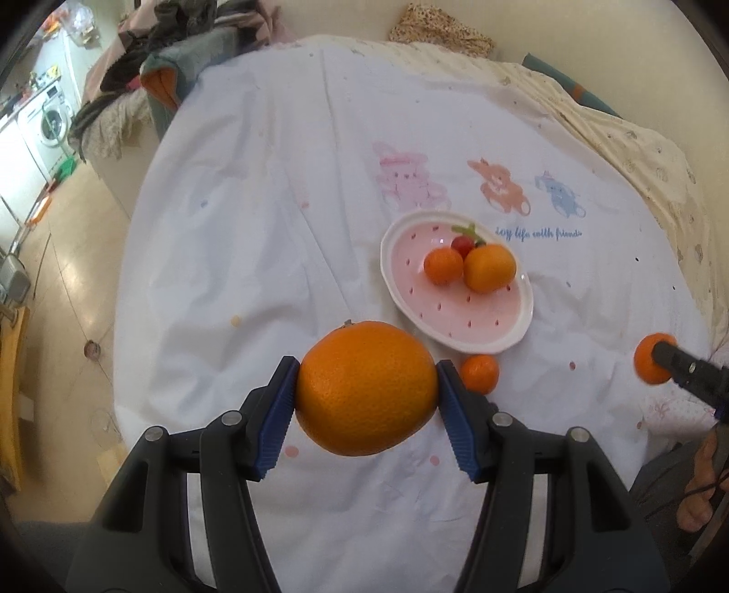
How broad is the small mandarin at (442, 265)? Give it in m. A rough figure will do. Best guess: 0.05 m.
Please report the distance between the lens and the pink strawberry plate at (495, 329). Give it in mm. The camera is 297 mm from the pink strawberry plate at (495, 329).
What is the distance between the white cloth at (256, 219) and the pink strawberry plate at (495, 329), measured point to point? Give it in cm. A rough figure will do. About 30 cm, straight-line.
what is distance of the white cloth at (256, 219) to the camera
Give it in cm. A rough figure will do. I'd estimate 30 cm.
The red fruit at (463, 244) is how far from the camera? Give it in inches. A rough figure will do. Estimated at 13 in.
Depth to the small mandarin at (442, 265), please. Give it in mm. Approximately 296 mm.
